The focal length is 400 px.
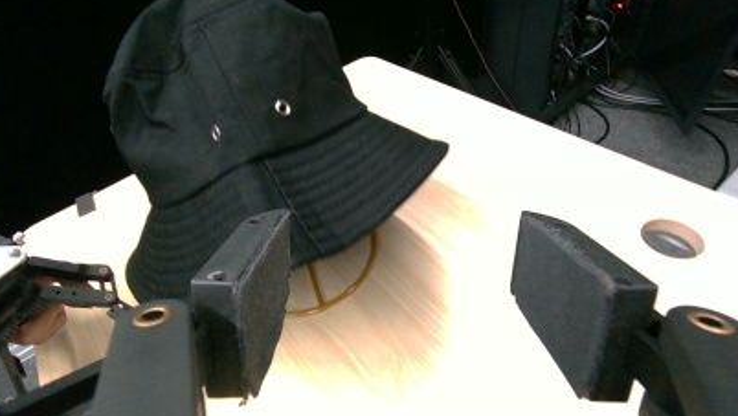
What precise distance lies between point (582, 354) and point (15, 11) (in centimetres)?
118.3

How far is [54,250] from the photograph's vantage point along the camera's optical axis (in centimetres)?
48.0

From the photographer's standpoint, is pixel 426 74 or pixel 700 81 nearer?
pixel 700 81

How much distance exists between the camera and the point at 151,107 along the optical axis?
235mm

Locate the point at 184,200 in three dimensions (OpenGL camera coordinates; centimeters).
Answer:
(-10.8, 0.4, -23.1)

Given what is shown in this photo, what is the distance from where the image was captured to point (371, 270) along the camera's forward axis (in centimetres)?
39.2

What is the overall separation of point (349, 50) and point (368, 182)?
137.2 centimetres

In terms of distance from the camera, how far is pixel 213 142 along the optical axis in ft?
0.726

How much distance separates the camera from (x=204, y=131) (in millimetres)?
224

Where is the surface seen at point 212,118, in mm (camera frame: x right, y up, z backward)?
(-88, 50, -222)

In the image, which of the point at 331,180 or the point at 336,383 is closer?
the point at 331,180

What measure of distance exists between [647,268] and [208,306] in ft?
1.294

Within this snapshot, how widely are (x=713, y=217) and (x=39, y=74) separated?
126.4cm

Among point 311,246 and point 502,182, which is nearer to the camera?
point 311,246

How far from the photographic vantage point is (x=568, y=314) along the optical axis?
77 mm

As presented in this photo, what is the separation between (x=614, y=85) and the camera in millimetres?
1694

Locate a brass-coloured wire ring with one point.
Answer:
(342, 286)

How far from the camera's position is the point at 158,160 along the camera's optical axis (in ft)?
0.766
